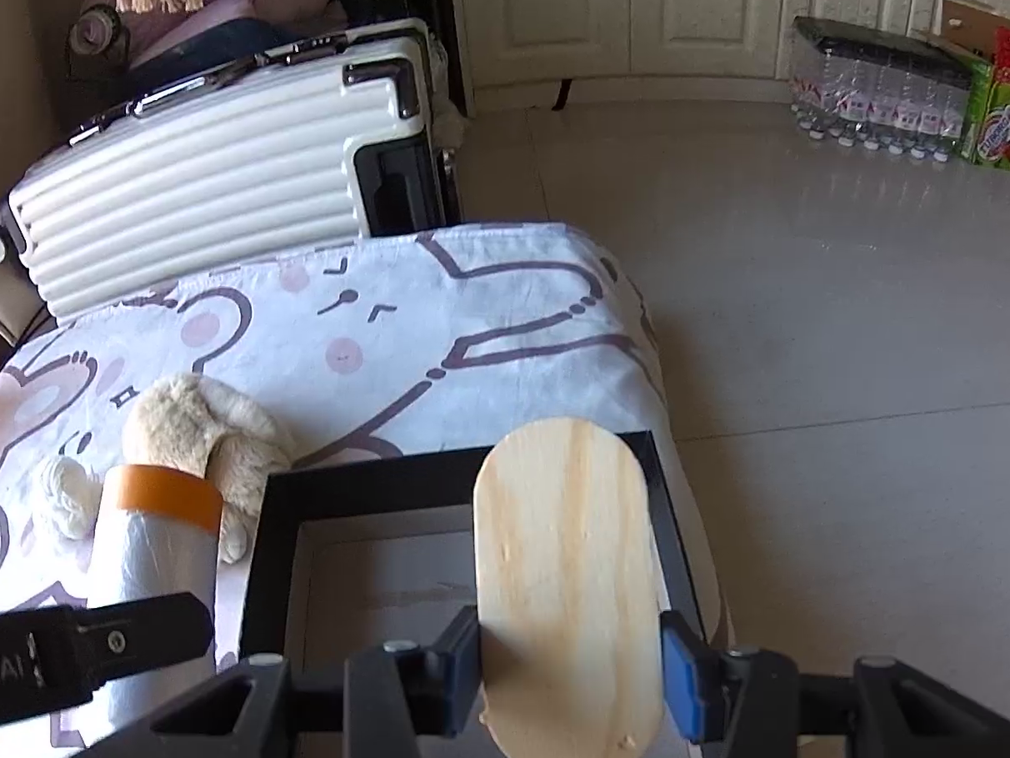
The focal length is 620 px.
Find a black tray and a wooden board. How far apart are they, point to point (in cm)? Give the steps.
Black tray: at (263, 559), depth ~ 27.4 cm
Wooden board: at (567, 607), depth ~ 13.2 cm
Gap in the image plane ~ 15.0 cm
Depth gap = 27.4 - 13.2 = 14.2 cm
Total distance = sqrt(gap in the image plane**2 + depth gap**2) = sqrt(15.0**2 + 14.2**2) = 20.7 cm
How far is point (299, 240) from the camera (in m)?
0.544
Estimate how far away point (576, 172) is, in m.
1.023
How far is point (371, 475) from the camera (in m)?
0.309
